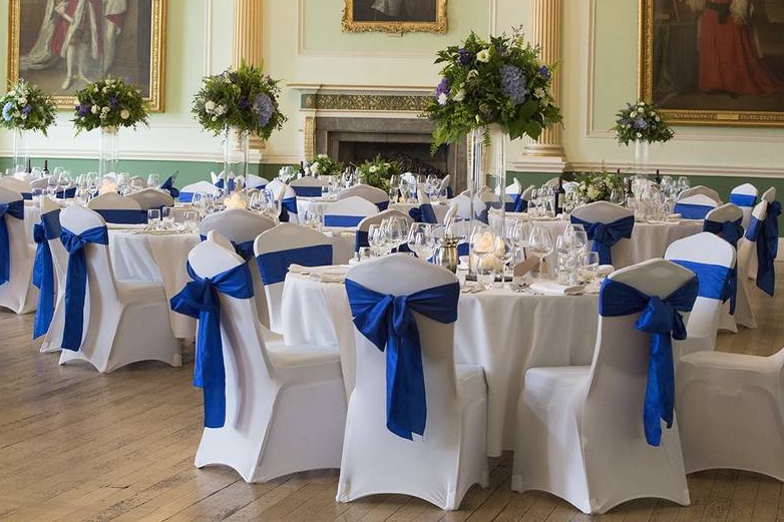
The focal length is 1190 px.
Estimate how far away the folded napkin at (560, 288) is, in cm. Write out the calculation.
Endpoints: (530, 286), (584, 289)
True span ≈ 22.3 cm
Span in pixels = √((584 − 530)² + (289 − 286)²) = 54 px
Distance from the camera = focal length × true span / span in pixels = 1190 × 22.3 / 54 = 491.4 cm
